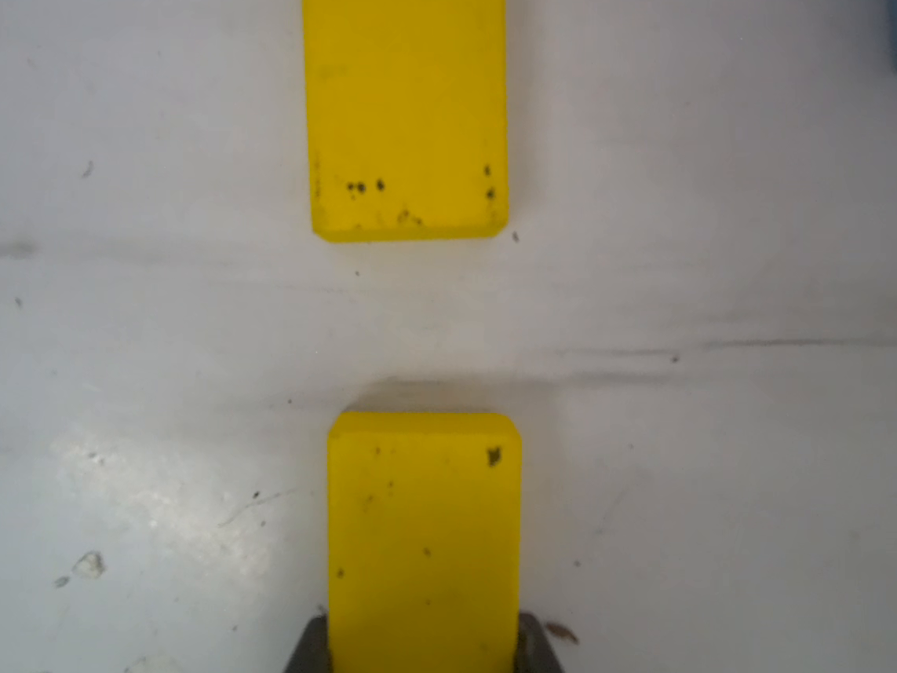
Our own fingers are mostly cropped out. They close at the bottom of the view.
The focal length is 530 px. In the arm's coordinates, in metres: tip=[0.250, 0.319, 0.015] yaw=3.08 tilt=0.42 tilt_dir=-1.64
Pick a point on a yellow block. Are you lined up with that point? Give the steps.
Yellow block: at (424, 522)
Where the gripper would land: (419, 654)
Gap right in the picture ≈ 0.000 m
Gap up in the picture ≈ 0.028 m
Picture right, in the arm's axes = (cos(yaw), sin(yaw)) = (cos(3.08), sin(3.08)) = (-0.998, 0.062)
Picture up, in the arm's axes = (-sin(yaw), cos(yaw)) = (-0.062, -0.998)
Move = gap right × picture right + gap up × picture up = 0.000 × (-0.998, 0.062) + 0.028 × (-0.062, -0.998) = (-0.002, -0.028) m
Target = tip + move = (0.250, 0.319) + (-0.002, -0.028) = (0.248, 0.291) m
Distance to move = √((-0.002)² + (-0.028)²) = 0.028 m
Lined up (within 0.02 m)? 0.028 ≥ 0.02, so no
